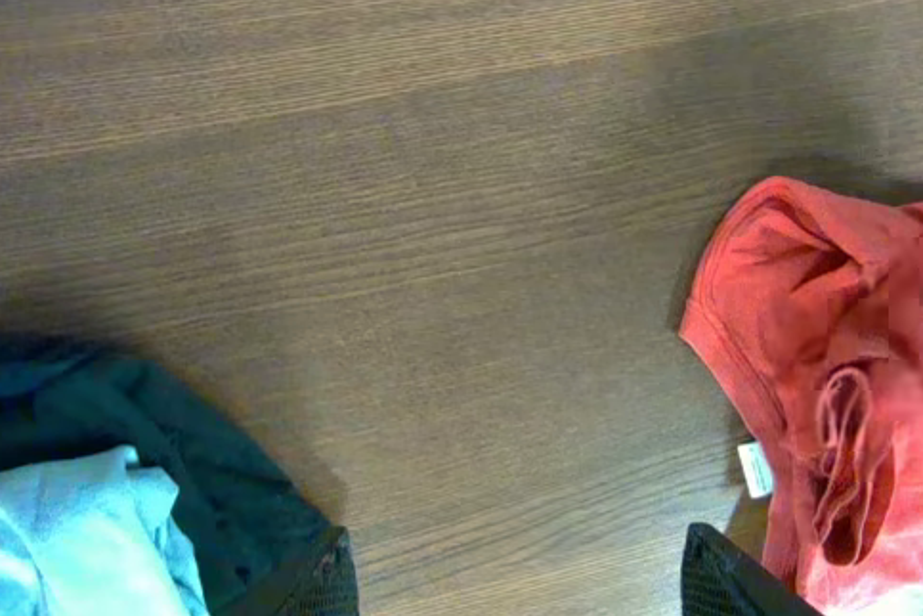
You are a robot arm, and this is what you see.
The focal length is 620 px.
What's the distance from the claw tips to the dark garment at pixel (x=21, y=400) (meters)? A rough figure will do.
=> around 0.28 meters
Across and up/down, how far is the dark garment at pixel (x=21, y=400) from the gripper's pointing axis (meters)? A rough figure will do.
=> left by 0.22 meters / down by 0.07 meters
